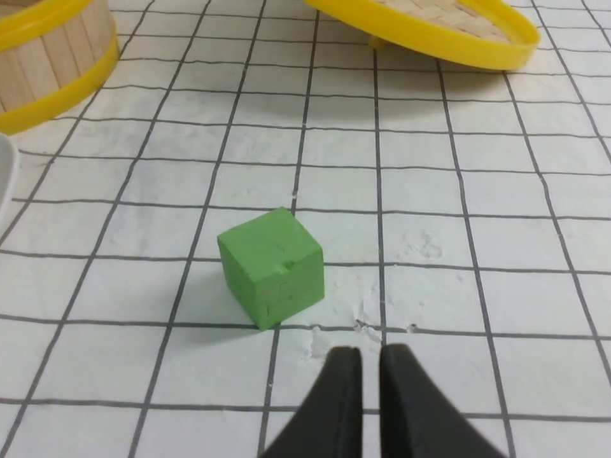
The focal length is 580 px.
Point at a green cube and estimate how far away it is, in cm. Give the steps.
Location: (272, 258)
Opposite edges: (250, 221), (298, 311)
Span in the image = √((298 − 250)² + (311 − 221)²) = 102 px
True span ≈ 4.6 cm
Depth = focal length × true span ÷ span in the image = 580 × 4.6 ÷ 102 = 26.2 cm
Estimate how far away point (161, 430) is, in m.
0.226
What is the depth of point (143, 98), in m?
0.402
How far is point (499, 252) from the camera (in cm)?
30.0
